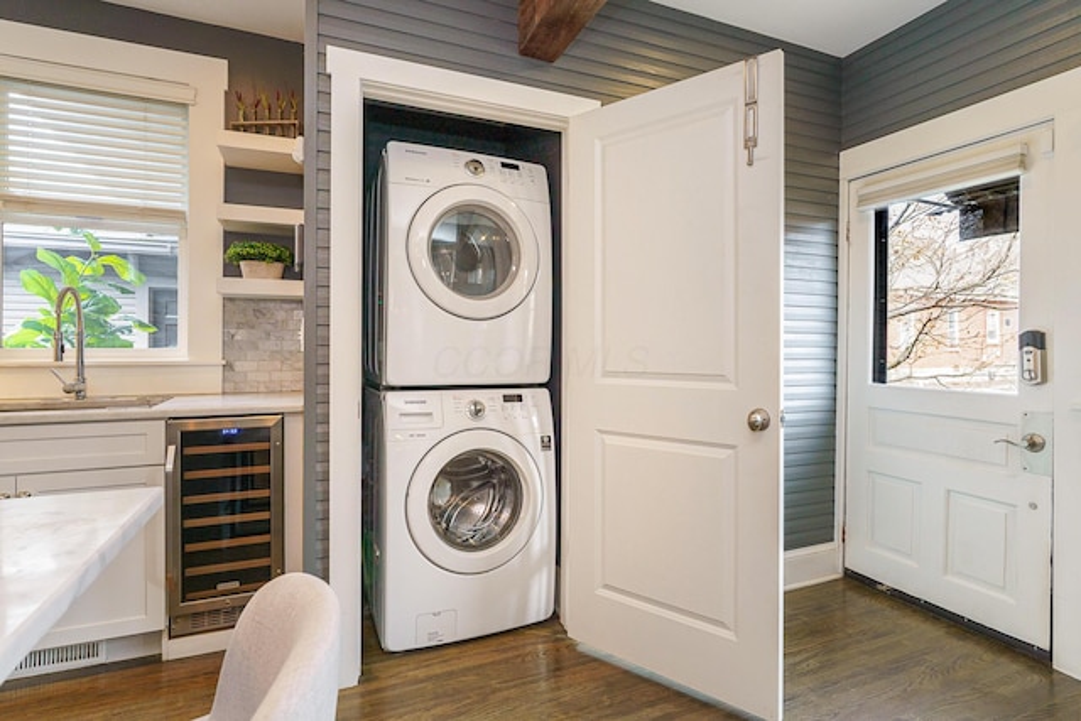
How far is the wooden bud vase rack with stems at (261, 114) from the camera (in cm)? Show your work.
Edge pixels: (229, 122), (301, 126)
Actual size ≈ 35.3 cm
Apparent size = √((301 - 229)² + (126 - 122)²) = 72 px
Focal length ≈ 580 px
Distance = focal length · actual size / apparent size = 580 · 35.3 / 72 = 284.4 cm
